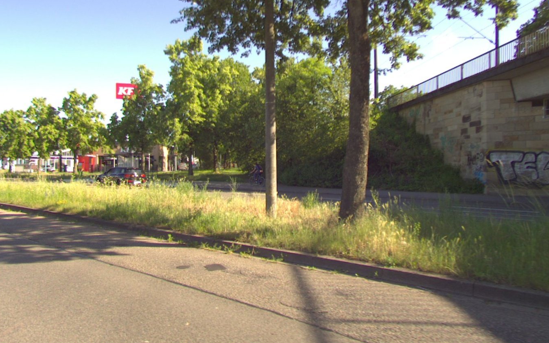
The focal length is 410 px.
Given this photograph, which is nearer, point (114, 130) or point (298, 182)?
point (298, 182)

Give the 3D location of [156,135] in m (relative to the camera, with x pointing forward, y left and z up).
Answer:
(36.68, 10.98, 3.21)

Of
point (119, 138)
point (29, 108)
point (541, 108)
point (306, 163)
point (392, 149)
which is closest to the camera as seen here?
point (541, 108)

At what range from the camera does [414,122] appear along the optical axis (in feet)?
96.5

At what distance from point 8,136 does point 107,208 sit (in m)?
69.6

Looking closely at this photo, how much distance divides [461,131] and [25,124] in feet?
194

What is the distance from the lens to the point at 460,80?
2294cm

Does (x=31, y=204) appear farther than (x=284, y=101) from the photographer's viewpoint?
No

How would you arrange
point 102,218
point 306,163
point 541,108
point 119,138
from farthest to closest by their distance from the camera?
point 119,138 → point 306,163 → point 541,108 → point 102,218

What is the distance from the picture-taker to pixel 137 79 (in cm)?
4309

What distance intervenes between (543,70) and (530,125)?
2664 mm

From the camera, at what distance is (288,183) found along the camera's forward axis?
95.6 feet

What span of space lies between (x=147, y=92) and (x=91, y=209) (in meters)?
34.0

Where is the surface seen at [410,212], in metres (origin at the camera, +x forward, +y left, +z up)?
(8.15, -2.61, -0.76)

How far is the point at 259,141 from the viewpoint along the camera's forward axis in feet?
110

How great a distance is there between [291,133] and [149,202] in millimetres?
18697

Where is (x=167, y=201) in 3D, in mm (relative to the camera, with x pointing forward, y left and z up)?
(11829, 3188, -848)

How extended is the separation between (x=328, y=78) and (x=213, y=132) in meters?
13.9

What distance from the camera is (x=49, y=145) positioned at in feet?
170

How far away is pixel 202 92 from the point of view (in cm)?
3573

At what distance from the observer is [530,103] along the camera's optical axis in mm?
20015

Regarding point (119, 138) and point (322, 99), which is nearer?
point (322, 99)

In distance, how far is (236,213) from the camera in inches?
346
